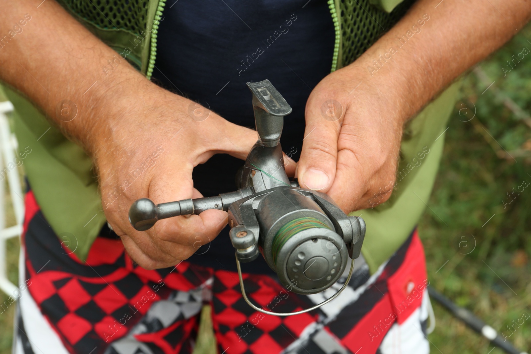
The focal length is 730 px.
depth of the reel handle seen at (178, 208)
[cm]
43.0 cm
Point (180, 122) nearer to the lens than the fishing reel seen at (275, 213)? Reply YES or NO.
NO
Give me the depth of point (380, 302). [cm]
61.7 cm
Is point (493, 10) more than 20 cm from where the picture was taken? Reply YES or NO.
YES
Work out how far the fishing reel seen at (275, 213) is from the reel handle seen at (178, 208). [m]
0.059 m
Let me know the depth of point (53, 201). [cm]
60.0 cm
